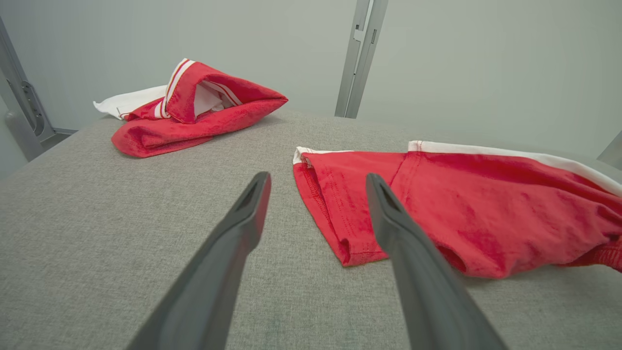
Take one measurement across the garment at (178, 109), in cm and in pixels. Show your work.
Physical size: about 17.5 cm
Edge pixels: (112, 142), (243, 79)
Size in the image = sqrt((243 - 112)^2 + (142 - 79)^2) = 145 px
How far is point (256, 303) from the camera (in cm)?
16.2
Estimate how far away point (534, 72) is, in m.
0.672
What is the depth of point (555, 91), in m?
0.699
